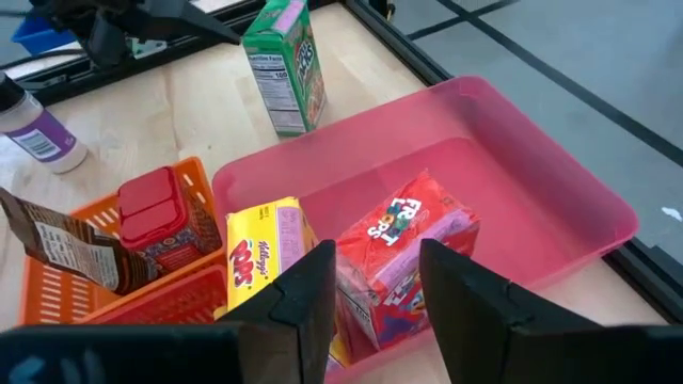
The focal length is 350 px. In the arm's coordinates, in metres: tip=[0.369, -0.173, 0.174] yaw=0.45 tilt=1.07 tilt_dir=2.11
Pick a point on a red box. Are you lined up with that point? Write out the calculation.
Red box: at (411, 256)
Spot straight below the gripper: (392, 350)
Offset right in the image ≈ 0.013 m
Offset up in the image ≈ 0.024 m
Image right, in the arm's axes = (cos(yaw), sin(yaw)) = (cos(0.45), sin(0.45)) = (0.900, 0.435)
Image up, in the arm's axes = (-sin(yaw), cos(yaw)) = (-0.435, 0.900)
Move = offset right · image right + offset up · image up = 0.013 · (0.900, 0.435) + 0.024 · (-0.435, 0.900) = (0.001, 0.027) m
Target = tip + move = (0.369, -0.173) + (0.001, 0.027) = (0.370, -0.146) m
Distance to move = √(0.001² + 0.027²) = 0.027 m
Lined up (within 0.02 m)? 0.027 ≥ 0.02, so no
